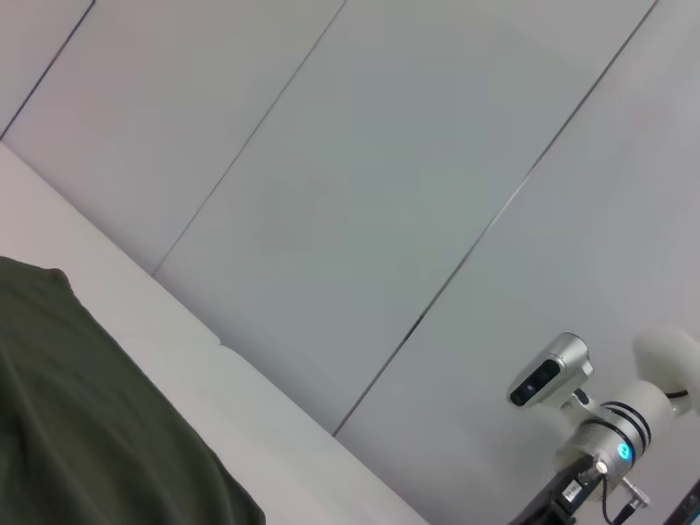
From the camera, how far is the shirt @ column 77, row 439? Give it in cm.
46.8
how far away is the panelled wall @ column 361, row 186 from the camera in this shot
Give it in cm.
96.1
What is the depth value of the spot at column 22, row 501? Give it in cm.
38.3
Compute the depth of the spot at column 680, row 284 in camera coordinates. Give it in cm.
82.6
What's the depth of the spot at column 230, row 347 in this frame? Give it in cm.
98.2
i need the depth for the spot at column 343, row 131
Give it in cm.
97.9
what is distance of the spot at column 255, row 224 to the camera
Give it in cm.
100.1
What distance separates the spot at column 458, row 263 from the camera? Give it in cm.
90.7
